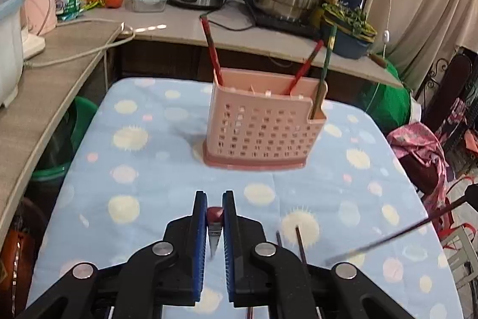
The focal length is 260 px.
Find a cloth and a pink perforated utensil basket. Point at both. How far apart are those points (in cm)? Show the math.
Cloth: pixel (313, 227), depth ≈ 35.6 cm
Pink perforated utensil basket: pixel (262, 127), depth ≈ 37.8 cm
Gap in the image plane ≈ 17.0 cm
Depth gap = 37.8 - 35.6 = 2.2 cm
Distance = √(gap in the image plane² + depth gap²) = √(17.0² + 2.2²) = 17.1 cm
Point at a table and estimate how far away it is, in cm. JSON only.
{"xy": [146, 194], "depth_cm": 36.0}
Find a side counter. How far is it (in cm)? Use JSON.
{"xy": [2, 152], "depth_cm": 27.9}
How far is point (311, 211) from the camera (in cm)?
37.7
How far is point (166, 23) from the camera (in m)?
0.796
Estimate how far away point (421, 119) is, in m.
1.211
